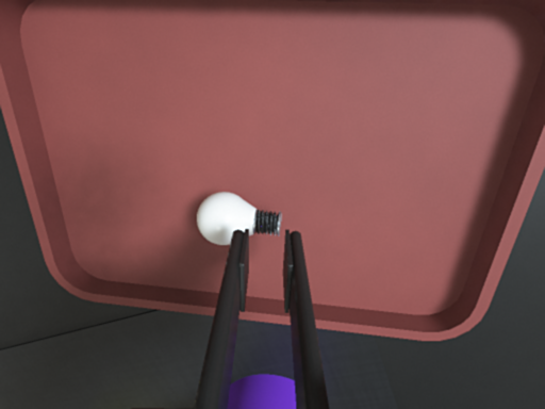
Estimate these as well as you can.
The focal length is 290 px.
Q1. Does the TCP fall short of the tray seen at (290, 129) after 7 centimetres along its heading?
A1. Nope

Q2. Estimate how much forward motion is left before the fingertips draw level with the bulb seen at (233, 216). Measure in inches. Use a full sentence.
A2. The approach depth from the fingertips to the bulb seen at (233, 216) is about 0.8 inches.

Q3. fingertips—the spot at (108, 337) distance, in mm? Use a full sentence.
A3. The spot at (108, 337) is located 179 millimetres from the end effector's fingertips.

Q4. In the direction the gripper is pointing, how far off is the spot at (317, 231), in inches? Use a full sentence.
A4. Along the gripper's pointing direction, the spot at (317, 231) lies ahead of the fingertips by 1.6 inches.

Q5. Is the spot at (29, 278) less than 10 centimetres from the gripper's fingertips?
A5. Nope

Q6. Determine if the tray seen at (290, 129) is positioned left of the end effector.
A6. Nope

